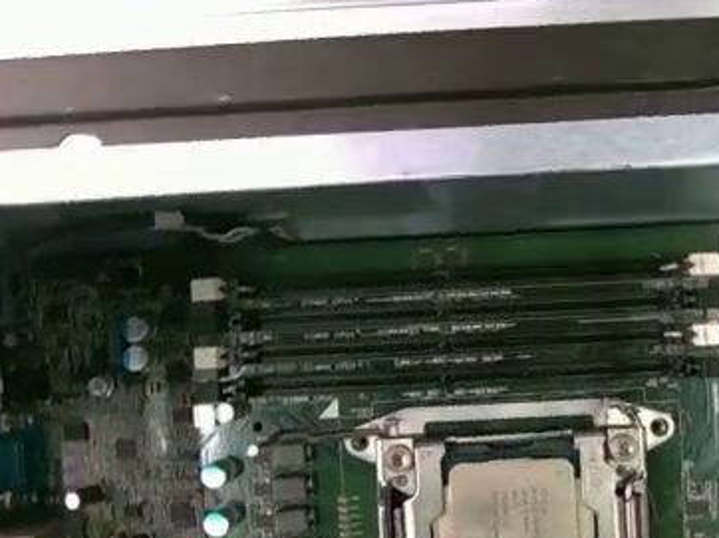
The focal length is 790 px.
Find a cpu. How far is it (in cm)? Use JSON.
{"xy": [515, 529], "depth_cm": 24.0}
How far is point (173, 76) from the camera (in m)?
0.098
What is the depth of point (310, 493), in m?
0.247
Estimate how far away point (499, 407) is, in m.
0.246
